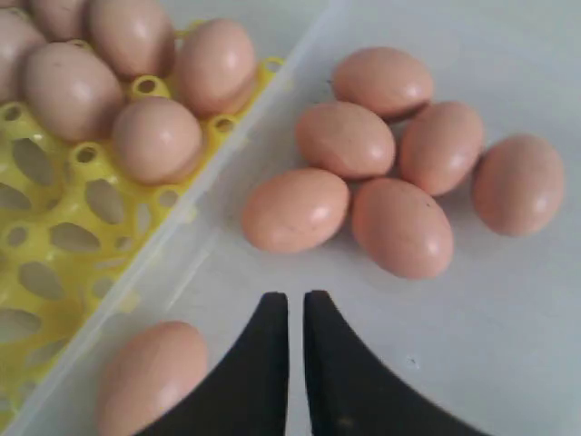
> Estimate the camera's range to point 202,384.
7.6 cm
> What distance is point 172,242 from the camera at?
21.1 cm
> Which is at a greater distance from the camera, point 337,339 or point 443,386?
point 443,386
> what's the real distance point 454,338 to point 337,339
17.0 cm
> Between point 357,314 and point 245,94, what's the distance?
13.3 cm
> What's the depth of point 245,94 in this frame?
24.2 cm
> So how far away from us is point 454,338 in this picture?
23.5 cm
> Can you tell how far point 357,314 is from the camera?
23.9 cm
